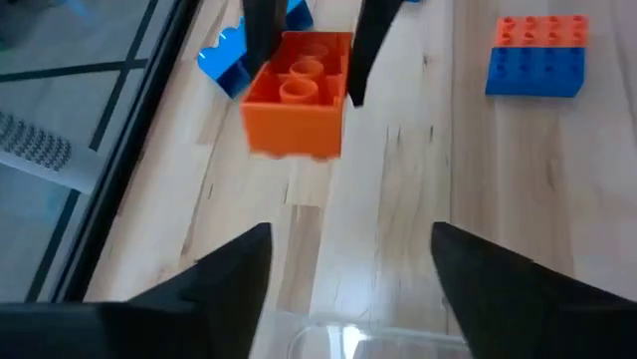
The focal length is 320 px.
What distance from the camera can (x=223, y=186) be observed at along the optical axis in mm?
309

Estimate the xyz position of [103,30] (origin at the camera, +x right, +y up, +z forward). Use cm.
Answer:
(-141.2, 97.9, 205.9)

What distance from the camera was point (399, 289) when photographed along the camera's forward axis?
23.2 cm

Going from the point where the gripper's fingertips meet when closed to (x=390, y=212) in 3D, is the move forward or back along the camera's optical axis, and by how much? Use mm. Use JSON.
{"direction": "forward", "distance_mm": 146}

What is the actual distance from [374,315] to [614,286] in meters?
0.15

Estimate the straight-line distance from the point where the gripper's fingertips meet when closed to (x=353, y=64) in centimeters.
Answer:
6.4

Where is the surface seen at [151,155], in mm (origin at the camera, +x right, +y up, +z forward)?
(-186, 30, 351)

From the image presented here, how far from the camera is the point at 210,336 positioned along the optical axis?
0.06 meters

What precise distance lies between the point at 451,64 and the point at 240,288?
28.5cm

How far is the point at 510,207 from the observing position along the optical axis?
9.14 inches

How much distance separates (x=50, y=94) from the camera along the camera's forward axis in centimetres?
195.2

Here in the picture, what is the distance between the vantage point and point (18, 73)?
2147 mm

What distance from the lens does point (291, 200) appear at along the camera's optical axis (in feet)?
0.93

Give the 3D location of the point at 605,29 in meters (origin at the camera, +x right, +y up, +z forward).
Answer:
(0.232, 0.125, 0.261)

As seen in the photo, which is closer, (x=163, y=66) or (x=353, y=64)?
(x=353, y=64)

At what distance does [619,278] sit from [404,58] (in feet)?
0.77

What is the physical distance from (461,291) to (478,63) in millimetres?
257

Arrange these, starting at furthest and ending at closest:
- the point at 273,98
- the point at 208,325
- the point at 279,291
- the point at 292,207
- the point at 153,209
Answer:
the point at 153,209 → the point at 292,207 → the point at 279,291 → the point at 273,98 → the point at 208,325

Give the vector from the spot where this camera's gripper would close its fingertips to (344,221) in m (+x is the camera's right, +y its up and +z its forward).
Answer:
(0.009, -0.013, 0.153)

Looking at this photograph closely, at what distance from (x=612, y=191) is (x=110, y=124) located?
1988mm

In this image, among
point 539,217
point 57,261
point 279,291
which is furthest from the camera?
point 57,261

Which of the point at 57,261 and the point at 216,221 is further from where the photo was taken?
the point at 57,261

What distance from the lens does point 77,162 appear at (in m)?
1.20

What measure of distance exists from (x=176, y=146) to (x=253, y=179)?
10.8cm

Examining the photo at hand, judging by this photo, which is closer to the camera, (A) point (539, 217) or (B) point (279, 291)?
(A) point (539, 217)

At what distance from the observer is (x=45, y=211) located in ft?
5.27

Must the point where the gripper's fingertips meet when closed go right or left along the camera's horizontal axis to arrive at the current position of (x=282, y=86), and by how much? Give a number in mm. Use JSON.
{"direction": "left", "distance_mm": 23}
